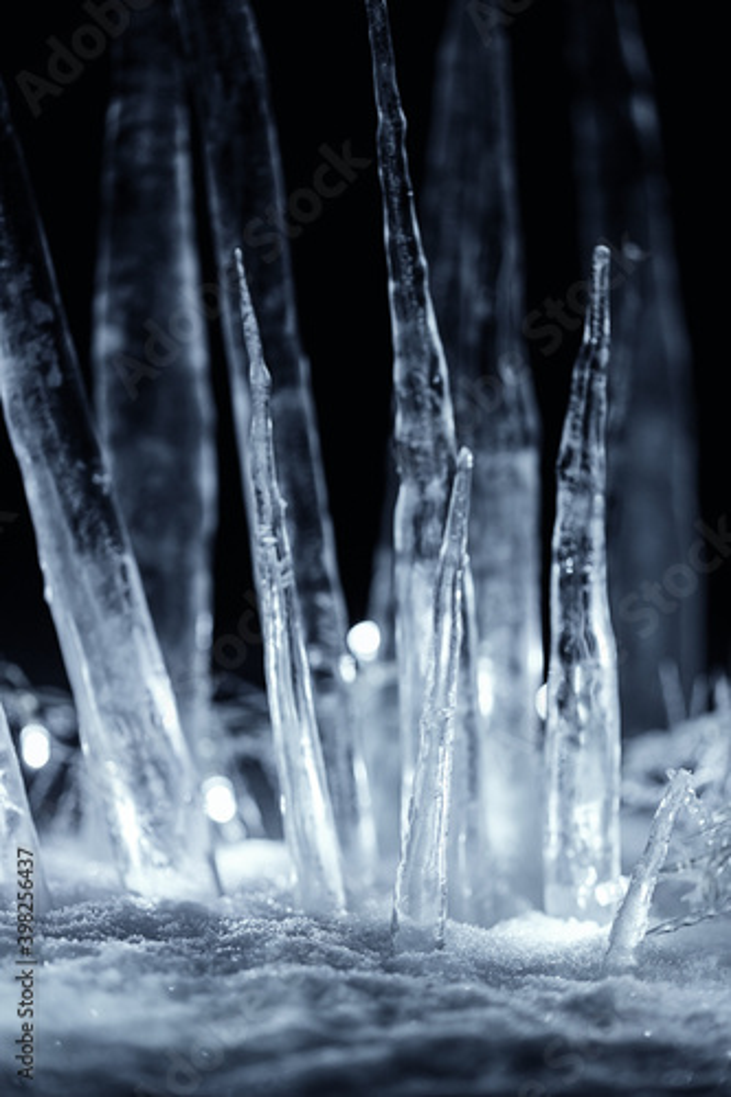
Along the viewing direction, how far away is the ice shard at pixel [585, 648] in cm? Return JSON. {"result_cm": 73.3}
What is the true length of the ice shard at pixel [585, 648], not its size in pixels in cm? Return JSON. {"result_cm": 25.0}
